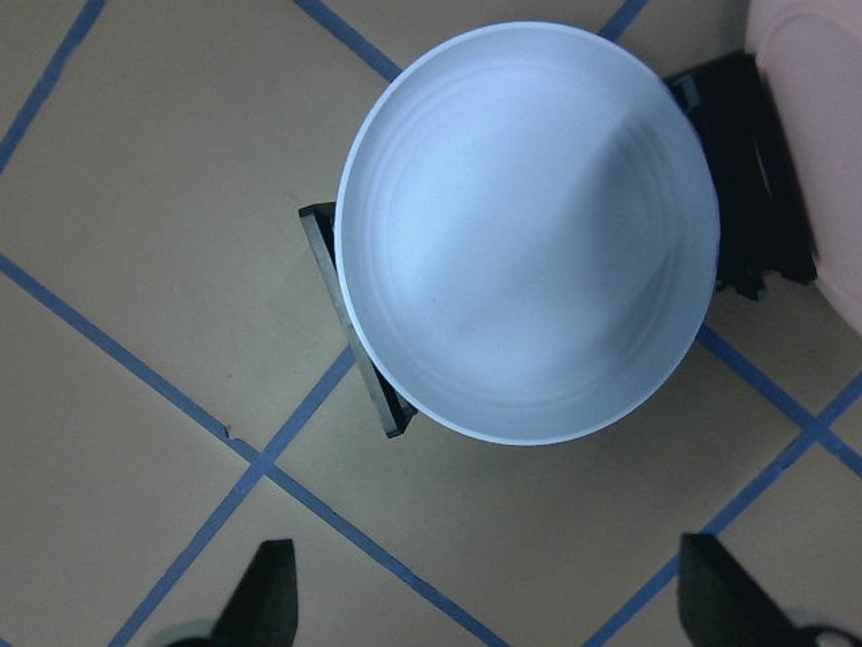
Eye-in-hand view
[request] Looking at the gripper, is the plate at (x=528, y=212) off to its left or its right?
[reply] Right, no doubt.
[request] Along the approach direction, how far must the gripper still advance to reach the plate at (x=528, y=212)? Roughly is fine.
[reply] 0.18 m along the approach axis.
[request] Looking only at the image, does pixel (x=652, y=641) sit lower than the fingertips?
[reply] Yes.
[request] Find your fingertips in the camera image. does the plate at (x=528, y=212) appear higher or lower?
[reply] In the camera image, the plate at (x=528, y=212) appears higher than the fingertips.
